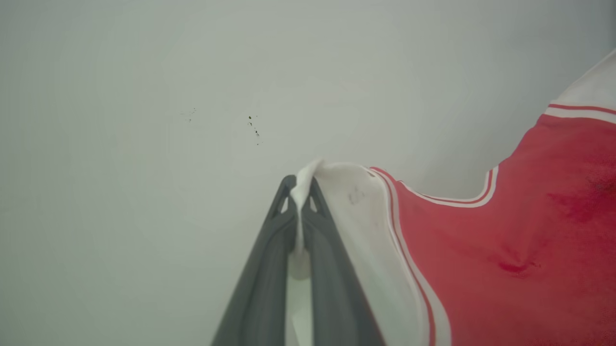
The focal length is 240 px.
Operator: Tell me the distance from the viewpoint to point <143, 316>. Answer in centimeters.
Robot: Approx. 40 centimeters
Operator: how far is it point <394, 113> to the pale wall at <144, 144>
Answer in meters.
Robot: Approx. 0.43 meters
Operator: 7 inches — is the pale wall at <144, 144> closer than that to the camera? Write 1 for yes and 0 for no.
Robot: 0
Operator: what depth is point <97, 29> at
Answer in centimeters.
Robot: Approx. 35 centimeters
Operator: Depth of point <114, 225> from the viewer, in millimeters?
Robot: Approx. 366 millimeters
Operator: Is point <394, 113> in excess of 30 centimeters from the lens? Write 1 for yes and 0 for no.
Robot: 1
